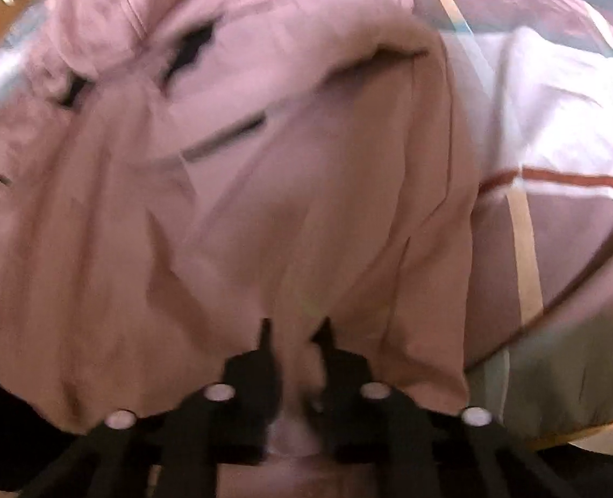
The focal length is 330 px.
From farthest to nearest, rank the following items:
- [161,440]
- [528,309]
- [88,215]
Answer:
[88,215] > [528,309] > [161,440]

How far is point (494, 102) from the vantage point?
0.642 ft

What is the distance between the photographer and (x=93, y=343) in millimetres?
156

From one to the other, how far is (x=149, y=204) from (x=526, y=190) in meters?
0.239

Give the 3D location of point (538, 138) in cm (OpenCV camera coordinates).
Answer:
(16.5, -7.7, 18.3)

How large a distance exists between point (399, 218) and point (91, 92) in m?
0.310

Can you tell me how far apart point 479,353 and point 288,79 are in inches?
7.47

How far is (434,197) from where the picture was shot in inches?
5.44

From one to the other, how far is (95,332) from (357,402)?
0.157 meters

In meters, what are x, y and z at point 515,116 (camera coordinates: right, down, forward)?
(0.150, -0.094, 0.190)

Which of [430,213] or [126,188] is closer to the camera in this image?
[430,213]

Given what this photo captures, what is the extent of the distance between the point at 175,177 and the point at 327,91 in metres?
0.104

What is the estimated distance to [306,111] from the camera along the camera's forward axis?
17.5 centimetres

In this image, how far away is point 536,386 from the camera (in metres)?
0.146

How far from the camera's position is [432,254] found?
0.434 ft

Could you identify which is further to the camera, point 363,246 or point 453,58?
point 453,58

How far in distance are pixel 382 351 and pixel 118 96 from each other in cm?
27.9

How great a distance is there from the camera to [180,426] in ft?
0.214

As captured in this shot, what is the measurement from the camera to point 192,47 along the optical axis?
8.87 inches

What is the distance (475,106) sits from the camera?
19.8 centimetres

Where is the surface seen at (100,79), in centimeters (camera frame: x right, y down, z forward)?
(-20.4, -16.9, 25.2)

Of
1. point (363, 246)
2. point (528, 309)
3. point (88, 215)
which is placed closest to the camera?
point (363, 246)
